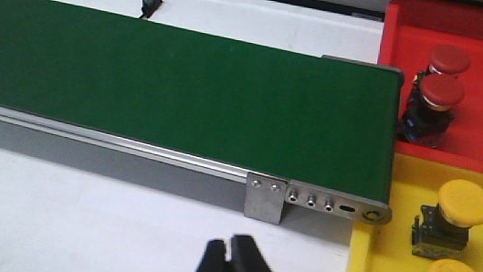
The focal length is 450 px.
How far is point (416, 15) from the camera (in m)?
0.560
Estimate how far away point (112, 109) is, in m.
0.395
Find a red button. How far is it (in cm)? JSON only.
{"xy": [449, 59], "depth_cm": 42.3}
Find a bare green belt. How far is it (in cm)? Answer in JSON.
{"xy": [225, 108], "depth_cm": 39.7}
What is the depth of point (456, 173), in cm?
40.9
